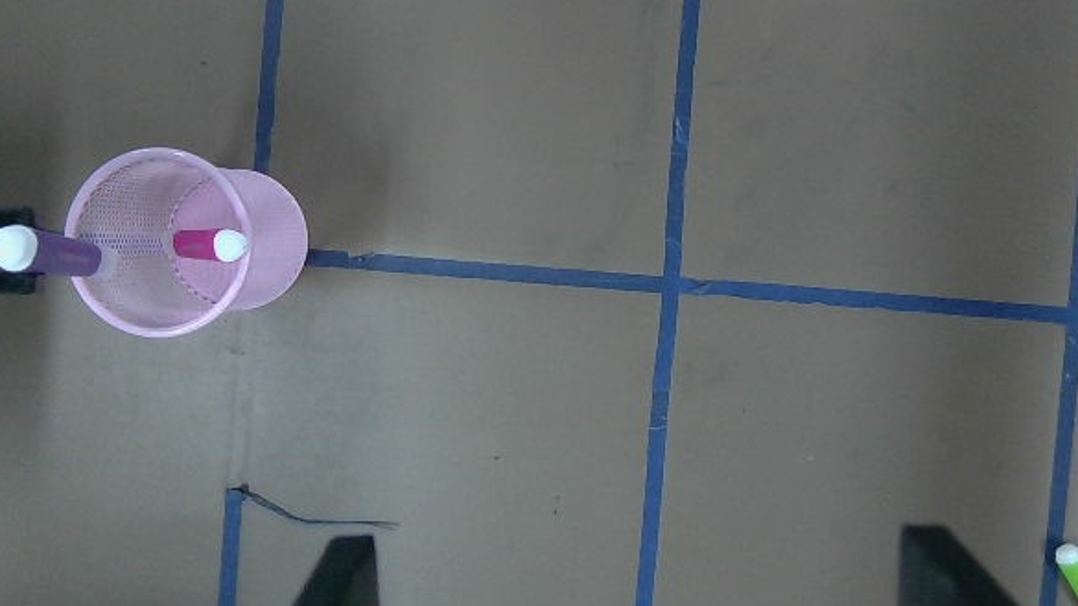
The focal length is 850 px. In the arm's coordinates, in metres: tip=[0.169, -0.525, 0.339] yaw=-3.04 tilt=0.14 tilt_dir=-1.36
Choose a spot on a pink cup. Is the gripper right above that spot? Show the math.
Pink cup: at (150, 194)
Where the gripper would land: (602, 364)
Error right in the image ~ -0.238 m
Error up in the image ~ 0.101 m
Image right, in the arm's axes = (cos(yaw), sin(yaw)) = (cos(-3.04), sin(-3.04)) = (-0.995, -0.101)
Image up, in the arm's axes = (-sin(yaw), cos(yaw)) = (0.101, -0.995)
Move = error right * image right + error up * image up = -0.238 * (-0.995, -0.101) + 0.101 * (0.101, -0.995) = (0.247, -0.076) m
New position = tip + move = (0.169, -0.525) + (0.247, -0.076) = (0.416, -0.601) m
Distance to move = sqrt(0.247**2 + (-0.076)**2) = 0.258 m
Lined up (within 0.02 m)? 0.258 >= 0.02, so no
